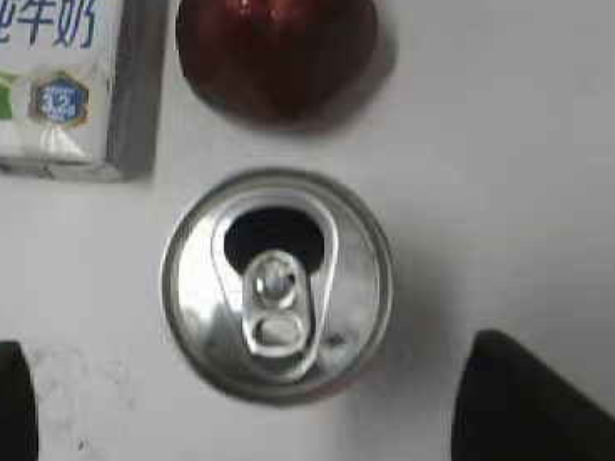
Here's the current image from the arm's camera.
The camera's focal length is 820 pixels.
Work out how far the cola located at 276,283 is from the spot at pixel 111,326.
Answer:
0.160 m
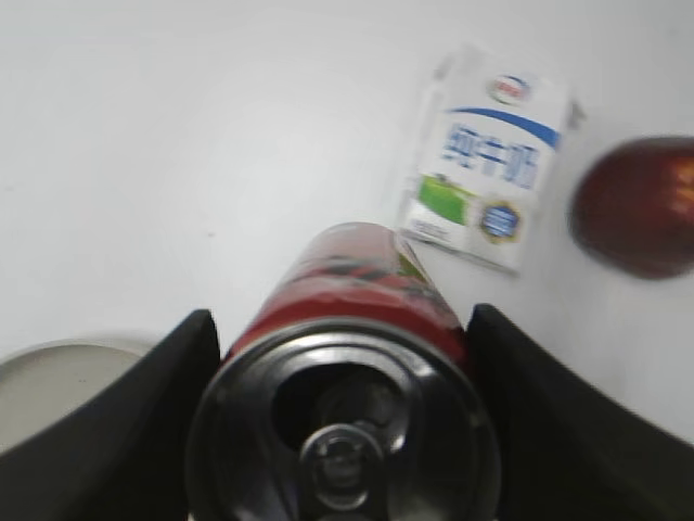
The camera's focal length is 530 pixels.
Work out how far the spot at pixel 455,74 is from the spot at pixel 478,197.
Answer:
0.064 m
